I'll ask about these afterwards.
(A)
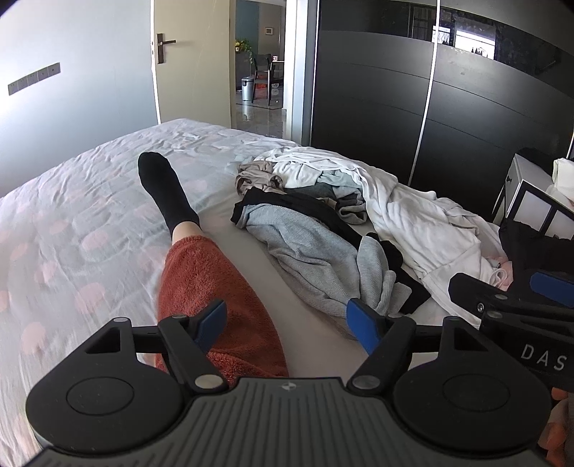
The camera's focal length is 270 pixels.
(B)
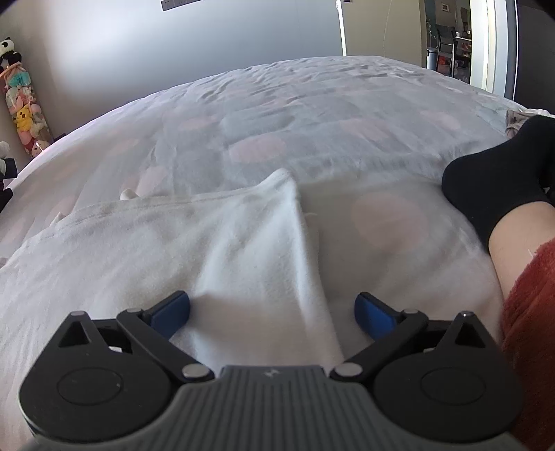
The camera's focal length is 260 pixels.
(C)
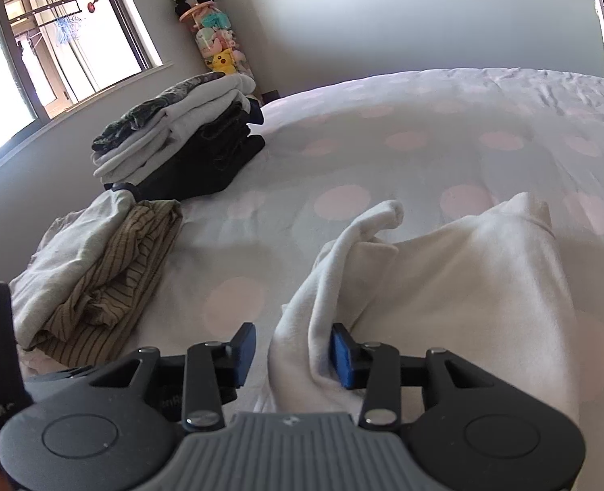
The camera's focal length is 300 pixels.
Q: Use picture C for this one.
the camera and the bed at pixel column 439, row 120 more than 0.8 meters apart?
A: no
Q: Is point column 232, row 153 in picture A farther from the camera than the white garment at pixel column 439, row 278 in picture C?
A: yes
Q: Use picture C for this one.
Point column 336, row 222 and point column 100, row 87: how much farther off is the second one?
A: about 1.705 meters
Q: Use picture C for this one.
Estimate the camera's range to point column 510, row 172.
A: about 0.306 meters
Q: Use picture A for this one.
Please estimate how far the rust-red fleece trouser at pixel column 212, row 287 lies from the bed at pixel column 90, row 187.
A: about 0.726 meters
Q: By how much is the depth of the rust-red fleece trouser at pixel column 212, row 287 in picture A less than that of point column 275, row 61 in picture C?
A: 1.506 meters
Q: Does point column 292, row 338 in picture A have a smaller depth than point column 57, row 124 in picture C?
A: yes
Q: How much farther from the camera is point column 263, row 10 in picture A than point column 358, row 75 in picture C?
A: 2.817 meters
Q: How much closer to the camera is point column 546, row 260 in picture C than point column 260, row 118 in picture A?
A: 3.334 meters
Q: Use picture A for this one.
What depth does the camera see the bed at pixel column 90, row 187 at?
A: about 0.702 meters
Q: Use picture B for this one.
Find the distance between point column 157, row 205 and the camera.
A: about 0.227 meters
